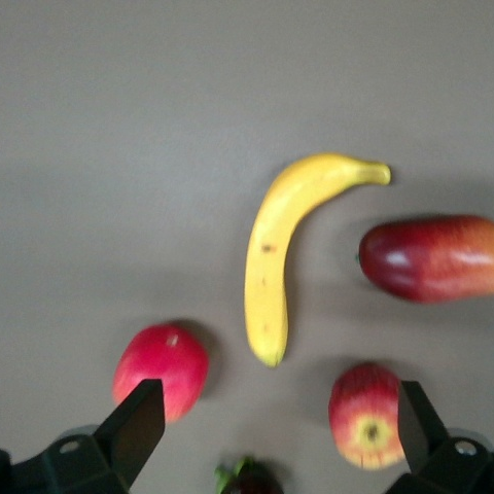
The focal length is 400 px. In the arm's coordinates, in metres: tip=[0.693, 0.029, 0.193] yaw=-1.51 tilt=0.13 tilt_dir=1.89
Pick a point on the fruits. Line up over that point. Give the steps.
Fruits: pixel (360, 414)
Spot straight below the gripper: (321, 296)
Error right in the image ≈ 0.034 m
Error up in the image ≈ -0.074 m
Image right, in the arm's axes = (cos(yaw), sin(yaw)) = (cos(-1.51), sin(-1.51)) = (0.061, -0.998)
Image up, in the arm's axes = (-sin(yaw), cos(yaw)) = (0.998, 0.061)
Move = error right × image right + error up × image up = 0.034 × (0.061, -0.998) + (-0.074) × (0.998, 0.061) = (-0.072, -0.038) m
New position = tip + move = (0.693, 0.029) + (-0.072, -0.038) = (0.621, -0.009) m
Distance to move = √((-0.072)² + (-0.038)²) = 0.081 m
Lined up before moving (within 0.02 m)? 0.081 ≥ 0.02, so no
